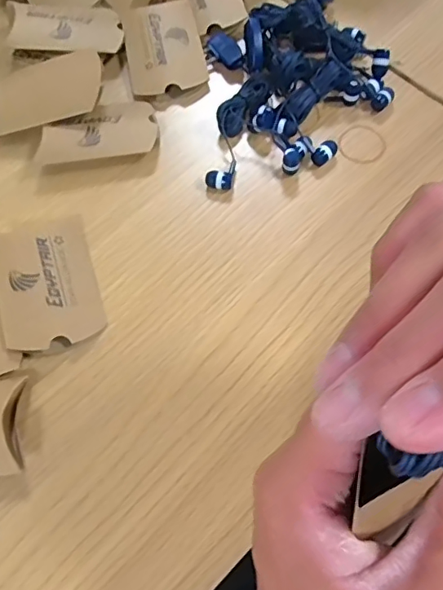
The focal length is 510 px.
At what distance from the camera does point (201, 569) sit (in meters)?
0.26

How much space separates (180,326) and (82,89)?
186mm

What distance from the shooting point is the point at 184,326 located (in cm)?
31.3

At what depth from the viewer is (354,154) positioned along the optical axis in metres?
0.36

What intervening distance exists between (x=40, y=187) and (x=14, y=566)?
23.9 centimetres

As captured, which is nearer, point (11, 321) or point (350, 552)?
point (350, 552)

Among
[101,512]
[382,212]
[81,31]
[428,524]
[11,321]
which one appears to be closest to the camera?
[428,524]

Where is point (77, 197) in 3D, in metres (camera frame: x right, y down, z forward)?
(-0.100, -0.067, 0.354)

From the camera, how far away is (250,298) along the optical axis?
0.32 m

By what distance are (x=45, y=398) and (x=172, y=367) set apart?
0.08 metres

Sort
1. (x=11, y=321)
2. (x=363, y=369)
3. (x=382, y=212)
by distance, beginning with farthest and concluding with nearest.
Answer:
(x=382, y=212) → (x=11, y=321) → (x=363, y=369)

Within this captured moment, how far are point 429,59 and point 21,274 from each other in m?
0.33

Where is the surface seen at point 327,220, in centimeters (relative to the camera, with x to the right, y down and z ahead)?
(7.1, -5.0, 34.0)

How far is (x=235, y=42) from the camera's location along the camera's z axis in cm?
39.2

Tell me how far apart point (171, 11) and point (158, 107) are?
0.09m

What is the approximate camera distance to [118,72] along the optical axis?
15.74 inches

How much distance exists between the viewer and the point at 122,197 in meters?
0.35

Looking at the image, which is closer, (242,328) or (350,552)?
(350,552)

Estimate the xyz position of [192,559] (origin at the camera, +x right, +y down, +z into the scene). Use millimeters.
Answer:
(-15, 135, 260)

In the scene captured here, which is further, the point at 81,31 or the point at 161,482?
the point at 81,31

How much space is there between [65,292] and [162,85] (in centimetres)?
17.6

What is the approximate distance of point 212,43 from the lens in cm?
39.6

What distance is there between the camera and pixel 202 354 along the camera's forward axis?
1.002 ft
